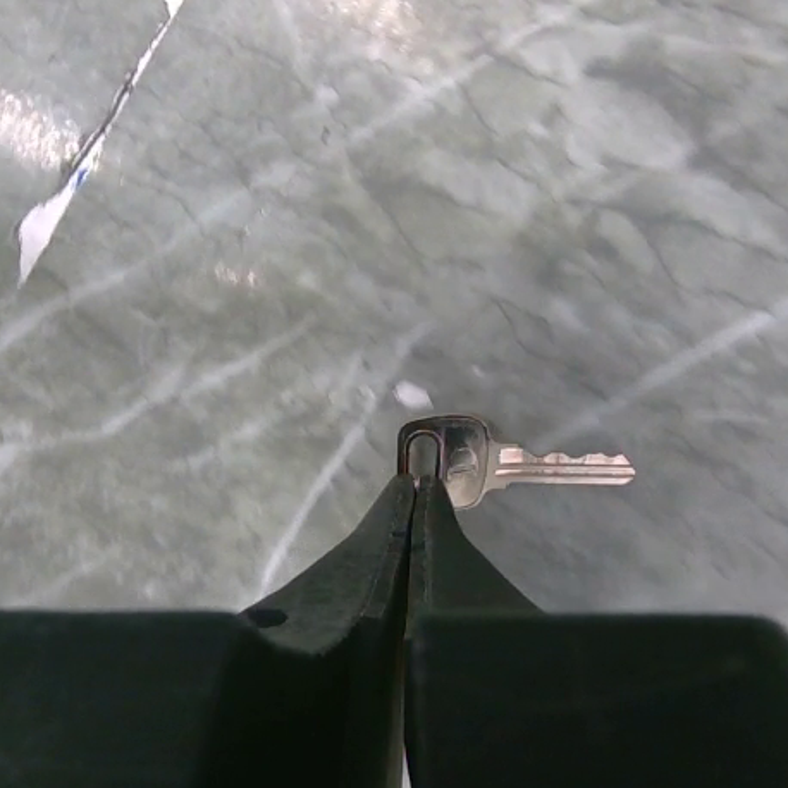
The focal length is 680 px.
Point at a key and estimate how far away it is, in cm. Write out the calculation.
Location: (474, 463)
Edge pixels: (398, 461), (628, 461)
Span in pixels = 628 − 398 = 230 px
Actual span ≈ 5.4 cm
Depth = focal length × actual span ÷ span in pixels = 680 × 5.4 ÷ 230 = 16.0 cm
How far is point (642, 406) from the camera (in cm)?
15.5
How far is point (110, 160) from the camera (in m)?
0.14
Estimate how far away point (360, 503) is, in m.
0.16
